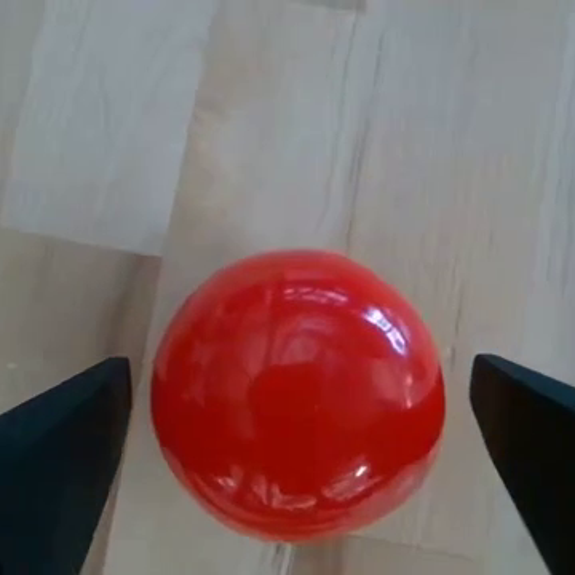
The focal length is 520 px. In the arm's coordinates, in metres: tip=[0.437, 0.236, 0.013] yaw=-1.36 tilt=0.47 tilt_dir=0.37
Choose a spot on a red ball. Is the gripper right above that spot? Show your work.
Red ball: at (297, 393)
Spot straight below the gripper: (305, 378)
Gap right in the picture ≈ -0.001 m
Gap up in the picture ≈ -0.001 m
Picture right, in the arm's axes = (cos(yaw), sin(yaw)) = (cos(-1.36), sin(-1.36)) = (0.209, -0.978)
Picture up, in the arm's axes = (-sin(yaw), cos(yaw)) = (0.978, 0.209)
Move = gap right × picture right + gap up × picture up = -0.001 × (0.209, -0.978) + (-0.001) × (0.978, 0.209) = (-0.001, 0.001) m
Goal = tip + move = (0.437, 0.236) + (-0.001, 0.001) = (0.436, 0.237) m
Distance to move = √((-0.001)² + 0.001²) = 0.001 m
Lined up (within 0.02 m)? 0.001 < 0.02, so yes
